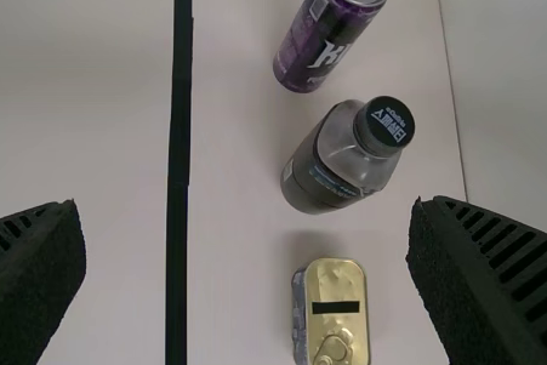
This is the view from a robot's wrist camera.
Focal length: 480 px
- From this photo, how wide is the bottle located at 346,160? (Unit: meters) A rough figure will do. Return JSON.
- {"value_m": 0.07}
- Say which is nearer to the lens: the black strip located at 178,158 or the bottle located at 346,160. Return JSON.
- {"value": "bottle"}
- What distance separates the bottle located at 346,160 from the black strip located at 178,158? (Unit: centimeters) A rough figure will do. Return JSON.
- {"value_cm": 17}
